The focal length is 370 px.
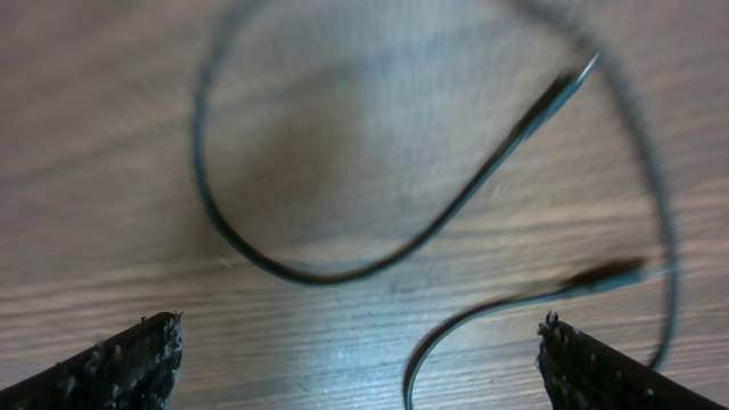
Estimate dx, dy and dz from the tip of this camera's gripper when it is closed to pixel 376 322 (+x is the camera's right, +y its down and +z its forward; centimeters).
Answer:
(0.6, 2.6, 9.5)

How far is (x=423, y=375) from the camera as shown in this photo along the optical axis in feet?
0.654

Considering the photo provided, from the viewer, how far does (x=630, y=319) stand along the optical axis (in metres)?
0.198

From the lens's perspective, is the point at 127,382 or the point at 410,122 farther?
the point at 410,122

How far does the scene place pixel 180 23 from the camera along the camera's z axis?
0.501 feet

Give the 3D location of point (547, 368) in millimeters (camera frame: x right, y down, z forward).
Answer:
(45, 40, 91)

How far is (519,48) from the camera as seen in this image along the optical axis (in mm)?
162

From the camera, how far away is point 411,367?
0.649ft

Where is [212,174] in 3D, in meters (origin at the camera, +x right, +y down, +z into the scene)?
(-0.070, -0.014, 0.168)

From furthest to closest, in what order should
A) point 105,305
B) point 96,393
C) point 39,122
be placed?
point 105,305 → point 39,122 → point 96,393

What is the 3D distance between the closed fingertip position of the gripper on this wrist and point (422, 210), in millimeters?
92

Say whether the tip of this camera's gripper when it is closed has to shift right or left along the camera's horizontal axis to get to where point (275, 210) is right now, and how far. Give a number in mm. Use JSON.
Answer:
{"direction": "left", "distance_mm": 42}

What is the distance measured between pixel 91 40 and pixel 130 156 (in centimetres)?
4.9

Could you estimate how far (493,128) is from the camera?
6.68 inches

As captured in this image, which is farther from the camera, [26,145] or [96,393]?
[26,145]

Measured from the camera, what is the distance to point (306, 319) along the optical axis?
0.188 metres

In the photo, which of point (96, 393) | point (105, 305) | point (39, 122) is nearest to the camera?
point (96, 393)

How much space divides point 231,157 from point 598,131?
0.560ft

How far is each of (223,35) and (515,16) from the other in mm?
125

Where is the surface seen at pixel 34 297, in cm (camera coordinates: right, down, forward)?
(-16.1, 4.5, 17.8)

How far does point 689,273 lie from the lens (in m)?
0.193

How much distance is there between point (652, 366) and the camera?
206 mm

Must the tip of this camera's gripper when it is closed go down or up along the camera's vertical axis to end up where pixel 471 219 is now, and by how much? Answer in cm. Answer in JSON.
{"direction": "up", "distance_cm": 2.7}

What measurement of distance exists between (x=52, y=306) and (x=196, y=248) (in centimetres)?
7.8

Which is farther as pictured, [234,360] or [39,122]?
[234,360]

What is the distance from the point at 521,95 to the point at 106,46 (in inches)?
7.09

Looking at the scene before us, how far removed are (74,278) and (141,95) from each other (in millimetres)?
95
